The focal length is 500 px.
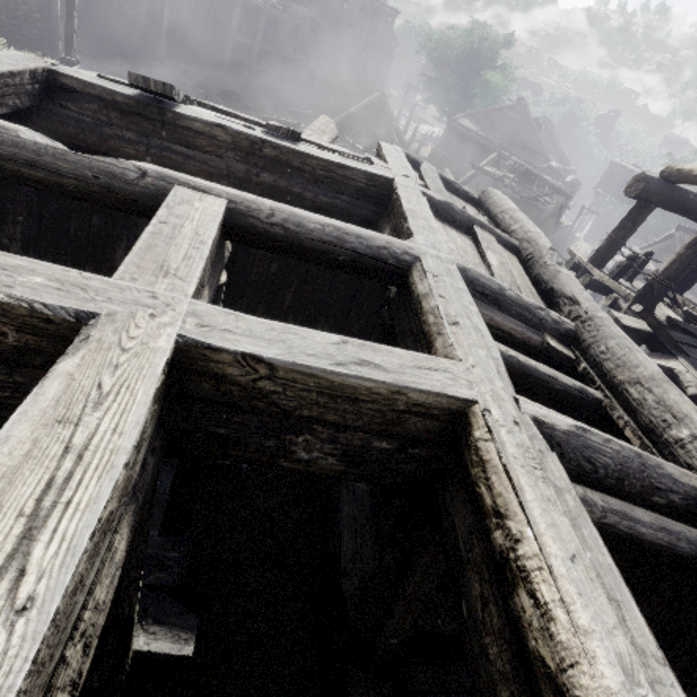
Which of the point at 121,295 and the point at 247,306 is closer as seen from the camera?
the point at 121,295

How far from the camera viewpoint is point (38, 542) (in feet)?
5.24

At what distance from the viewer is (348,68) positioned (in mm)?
49001

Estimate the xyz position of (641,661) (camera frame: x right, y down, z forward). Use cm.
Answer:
(111, 118, 187)

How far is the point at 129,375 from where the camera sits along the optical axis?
228 cm

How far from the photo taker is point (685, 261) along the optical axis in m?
8.66

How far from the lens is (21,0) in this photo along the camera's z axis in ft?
72.1

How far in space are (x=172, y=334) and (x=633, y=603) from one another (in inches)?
95.8

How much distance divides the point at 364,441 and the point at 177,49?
38.6 m

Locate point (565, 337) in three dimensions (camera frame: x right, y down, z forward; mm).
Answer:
(2400, -130, 5365)

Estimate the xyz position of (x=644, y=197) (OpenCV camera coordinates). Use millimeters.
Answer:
(6325, -3241, 10139)

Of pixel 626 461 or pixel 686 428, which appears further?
pixel 686 428

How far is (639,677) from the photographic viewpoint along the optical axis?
1.79 metres

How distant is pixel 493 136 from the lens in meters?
41.2

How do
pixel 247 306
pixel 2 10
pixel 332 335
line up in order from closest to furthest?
pixel 332 335, pixel 247 306, pixel 2 10

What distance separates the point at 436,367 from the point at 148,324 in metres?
1.66

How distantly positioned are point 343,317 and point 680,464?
513cm

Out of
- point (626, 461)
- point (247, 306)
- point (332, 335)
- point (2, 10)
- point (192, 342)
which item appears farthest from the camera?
point (2, 10)

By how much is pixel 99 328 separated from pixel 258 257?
5.01 meters

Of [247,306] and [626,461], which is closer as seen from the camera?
[626,461]

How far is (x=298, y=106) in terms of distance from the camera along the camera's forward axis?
132ft

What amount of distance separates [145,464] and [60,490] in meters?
0.77

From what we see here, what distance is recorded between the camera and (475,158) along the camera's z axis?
43.1m
